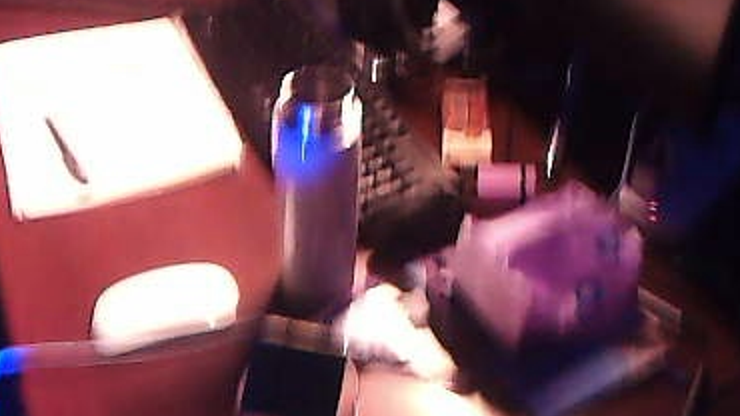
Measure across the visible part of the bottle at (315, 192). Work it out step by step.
Physical span ≈ 6.1 cm
Opposite edges: (279, 192), (357, 192)
Apparent span = 357 - 279 = 78 px
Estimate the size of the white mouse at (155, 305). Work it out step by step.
Physical span ≈ 11.8 cm
Opposite edges: (93, 322), (236, 285)
Apparent span = √((236 - 93)² + (322 - 285)²) = 148 px
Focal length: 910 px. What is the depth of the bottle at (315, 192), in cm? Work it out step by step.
Distance from the camera = focal length × physical span / apparent span = 910 × 6.1 / 78 = 71.2 cm
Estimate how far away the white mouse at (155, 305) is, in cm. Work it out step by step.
Distance from the camera = focal length × physical span / apparent span = 910 × 11.8 / 148 = 72.6 cm
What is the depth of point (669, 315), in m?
0.780
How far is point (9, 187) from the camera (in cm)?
87.0
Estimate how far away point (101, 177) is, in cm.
88.7
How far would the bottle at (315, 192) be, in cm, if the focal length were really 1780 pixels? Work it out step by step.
Distance from the camera = focal length × physical span / apparent span = 1780 × 6.1 / 78 = 139.2 cm
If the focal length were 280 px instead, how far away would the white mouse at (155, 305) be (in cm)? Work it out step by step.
Distance from the camera = focal length × physical span / apparent span = 280 × 11.8 / 148 = 22.3 cm
